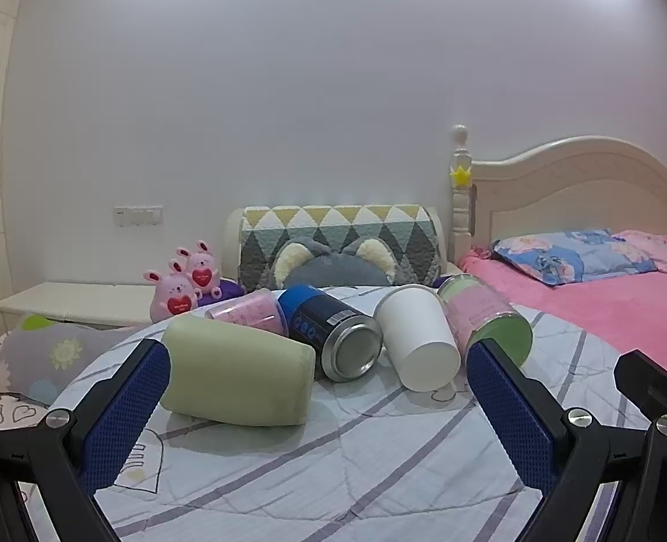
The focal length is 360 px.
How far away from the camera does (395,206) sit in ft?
4.206

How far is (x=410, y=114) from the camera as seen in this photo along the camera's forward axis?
4.114 feet

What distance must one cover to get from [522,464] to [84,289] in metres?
1.702

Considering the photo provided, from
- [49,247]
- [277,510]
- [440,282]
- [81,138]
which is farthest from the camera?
[49,247]

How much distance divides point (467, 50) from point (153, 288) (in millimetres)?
1636

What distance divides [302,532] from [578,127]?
1.777 metres

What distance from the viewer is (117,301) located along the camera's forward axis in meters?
1.210

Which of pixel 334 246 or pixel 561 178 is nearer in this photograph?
pixel 334 246

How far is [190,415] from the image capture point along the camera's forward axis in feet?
0.805

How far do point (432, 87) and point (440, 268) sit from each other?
2.299ft

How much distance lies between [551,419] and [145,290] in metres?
1.515

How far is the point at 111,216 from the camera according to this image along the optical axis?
4.354 ft

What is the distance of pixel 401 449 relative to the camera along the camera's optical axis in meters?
0.220

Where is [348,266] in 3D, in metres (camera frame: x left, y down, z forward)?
(-0.044, -0.014, 1.046)

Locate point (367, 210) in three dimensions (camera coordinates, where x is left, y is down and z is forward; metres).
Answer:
(-0.122, -0.213, 1.253)

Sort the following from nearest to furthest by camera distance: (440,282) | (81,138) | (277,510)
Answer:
(277,510)
(440,282)
(81,138)

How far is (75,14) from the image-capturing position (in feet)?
3.477

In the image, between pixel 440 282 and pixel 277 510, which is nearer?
pixel 277 510

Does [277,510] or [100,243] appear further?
[100,243]

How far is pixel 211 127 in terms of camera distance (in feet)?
4.095

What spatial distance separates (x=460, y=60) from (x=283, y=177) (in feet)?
2.835

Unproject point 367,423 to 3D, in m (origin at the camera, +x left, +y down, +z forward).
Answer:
(-0.026, 0.114, 0.251)

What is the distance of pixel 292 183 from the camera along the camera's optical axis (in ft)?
4.301
